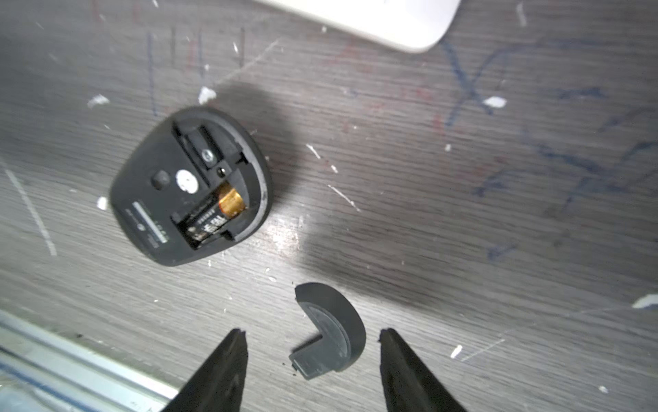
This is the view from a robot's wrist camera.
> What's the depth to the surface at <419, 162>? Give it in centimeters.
11 centimeters.
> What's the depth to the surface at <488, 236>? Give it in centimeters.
About 11 centimeters.
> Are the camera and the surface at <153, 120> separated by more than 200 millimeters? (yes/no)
no
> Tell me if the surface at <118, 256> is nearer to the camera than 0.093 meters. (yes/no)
no
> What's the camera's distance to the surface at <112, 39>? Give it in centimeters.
The camera is 13 centimeters from the surface at <112, 39>.
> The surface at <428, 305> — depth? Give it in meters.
Estimated at 0.12 meters.
